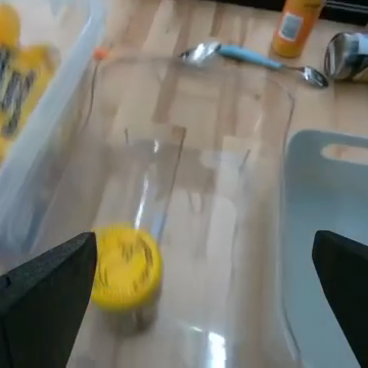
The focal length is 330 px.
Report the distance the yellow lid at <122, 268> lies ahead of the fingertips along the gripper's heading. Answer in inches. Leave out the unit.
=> 2.5
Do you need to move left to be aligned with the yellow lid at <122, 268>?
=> yes
